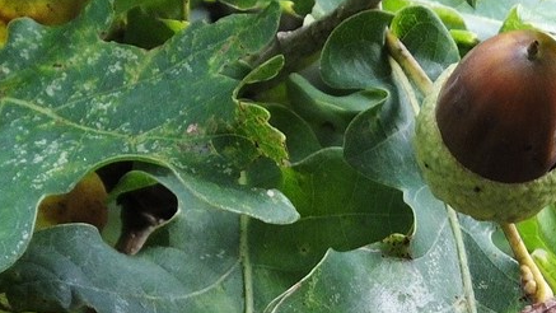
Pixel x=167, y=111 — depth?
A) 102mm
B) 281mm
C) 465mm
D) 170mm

B) 281mm

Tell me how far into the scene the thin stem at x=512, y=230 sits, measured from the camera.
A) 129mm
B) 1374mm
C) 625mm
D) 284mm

D) 284mm

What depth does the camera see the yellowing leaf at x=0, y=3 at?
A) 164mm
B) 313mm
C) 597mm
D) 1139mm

B) 313mm

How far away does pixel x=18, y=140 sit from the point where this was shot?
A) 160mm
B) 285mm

B) 285mm

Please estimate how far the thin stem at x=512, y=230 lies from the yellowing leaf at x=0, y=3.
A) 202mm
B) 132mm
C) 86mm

C) 86mm

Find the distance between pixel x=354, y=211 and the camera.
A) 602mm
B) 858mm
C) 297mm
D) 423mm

C) 297mm

